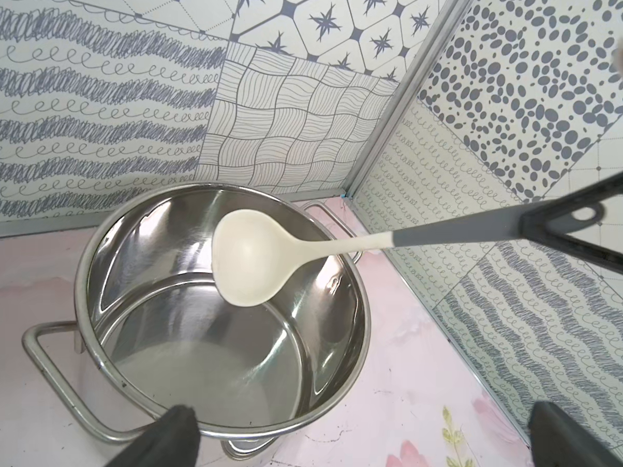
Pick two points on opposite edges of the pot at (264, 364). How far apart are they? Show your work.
Real size: about 22.8 cm
Edges: (94, 233), (309, 422)
Size in pixels = sqrt((309 - 94)^2 + (422 - 233)^2) = 286 px
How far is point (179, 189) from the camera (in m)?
0.370
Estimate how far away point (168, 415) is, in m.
0.088
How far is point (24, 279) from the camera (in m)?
0.393
